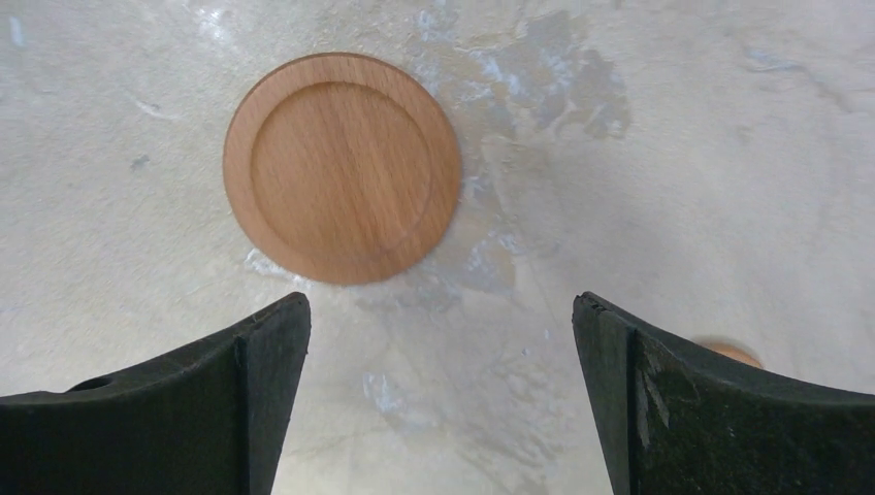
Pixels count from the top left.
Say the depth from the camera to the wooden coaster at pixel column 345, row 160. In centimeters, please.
around 17.5 centimeters
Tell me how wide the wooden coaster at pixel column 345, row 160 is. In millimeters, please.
around 91 millimeters
